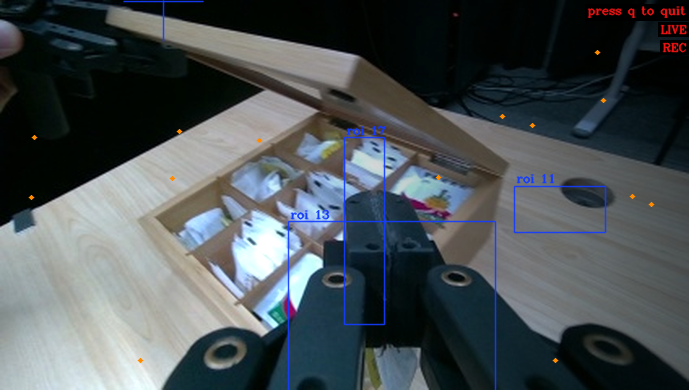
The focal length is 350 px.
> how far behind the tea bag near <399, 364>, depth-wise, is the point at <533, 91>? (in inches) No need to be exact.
70 inches
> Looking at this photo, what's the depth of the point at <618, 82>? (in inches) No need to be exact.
64 inches
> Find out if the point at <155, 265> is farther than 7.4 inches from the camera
yes
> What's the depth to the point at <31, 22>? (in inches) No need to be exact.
9 inches
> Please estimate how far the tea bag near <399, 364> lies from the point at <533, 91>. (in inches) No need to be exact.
84 inches
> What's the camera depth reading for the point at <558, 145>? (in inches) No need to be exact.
17 inches
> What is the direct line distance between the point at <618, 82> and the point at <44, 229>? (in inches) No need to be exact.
83 inches
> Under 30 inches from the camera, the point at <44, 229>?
yes
